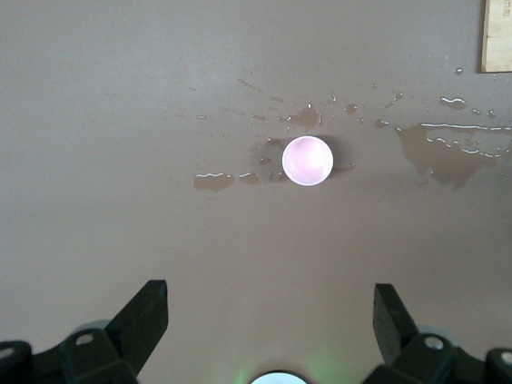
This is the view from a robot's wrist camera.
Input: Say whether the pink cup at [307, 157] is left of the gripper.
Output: No.
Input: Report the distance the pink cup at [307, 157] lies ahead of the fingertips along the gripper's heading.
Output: About 41.1 cm.
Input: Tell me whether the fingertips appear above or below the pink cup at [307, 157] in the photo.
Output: Below.
